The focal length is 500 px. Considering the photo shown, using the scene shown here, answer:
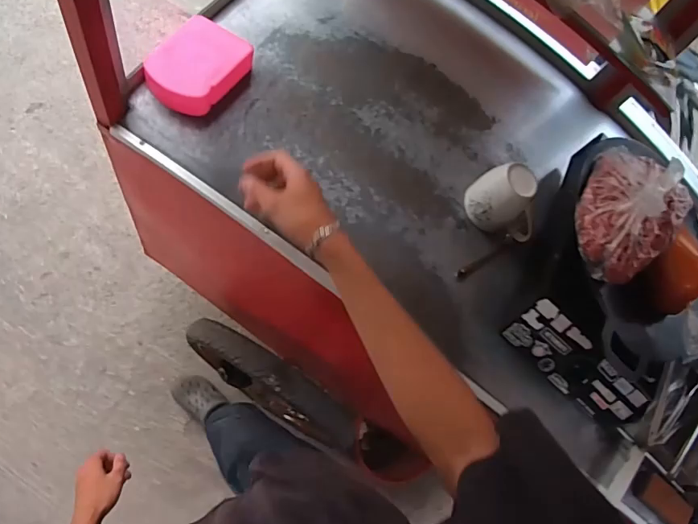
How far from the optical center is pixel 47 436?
1276 mm

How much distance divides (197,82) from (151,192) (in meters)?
0.241

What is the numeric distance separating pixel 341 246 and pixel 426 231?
255 millimetres

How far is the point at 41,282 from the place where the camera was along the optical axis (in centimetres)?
140.6

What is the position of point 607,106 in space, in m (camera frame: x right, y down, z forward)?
(0.579, -0.323, 0.933)

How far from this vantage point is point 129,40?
1.851 m

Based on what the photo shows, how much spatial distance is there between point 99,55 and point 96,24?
5.6 cm

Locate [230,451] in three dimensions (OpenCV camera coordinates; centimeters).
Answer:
(-20.3, 34.3, 83.0)

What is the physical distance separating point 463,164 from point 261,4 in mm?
432

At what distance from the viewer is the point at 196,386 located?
4.538 feet

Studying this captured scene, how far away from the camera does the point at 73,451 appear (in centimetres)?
129.3

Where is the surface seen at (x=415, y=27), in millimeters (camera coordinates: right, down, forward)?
(142, -428, 847)

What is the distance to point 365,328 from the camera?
0.497 metres

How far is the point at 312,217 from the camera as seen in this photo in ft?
1.736

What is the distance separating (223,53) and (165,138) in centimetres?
15.4

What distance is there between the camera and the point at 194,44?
25.35 inches

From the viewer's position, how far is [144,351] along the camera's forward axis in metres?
1.442

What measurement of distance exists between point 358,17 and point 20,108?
151.1 cm
